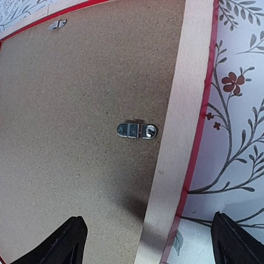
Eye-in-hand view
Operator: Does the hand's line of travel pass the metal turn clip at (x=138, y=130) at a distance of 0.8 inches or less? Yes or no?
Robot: no
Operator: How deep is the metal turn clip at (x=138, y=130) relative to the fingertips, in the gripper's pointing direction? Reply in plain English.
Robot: The approach depth from the fingertips to the metal turn clip at (x=138, y=130) is about 1.5 inches.
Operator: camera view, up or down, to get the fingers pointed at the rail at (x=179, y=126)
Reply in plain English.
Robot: For pointing at the rail at (x=179, y=126), the required shift in the wrist image is up.
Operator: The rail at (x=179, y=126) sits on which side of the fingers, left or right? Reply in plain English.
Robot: The rail at (x=179, y=126) is positioned to the gripper's right.
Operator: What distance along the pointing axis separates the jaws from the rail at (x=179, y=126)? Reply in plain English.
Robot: The forward distance from the fingertips along the gripper's pointing direction to the rail at (x=179, y=126) is 0.8 inches.
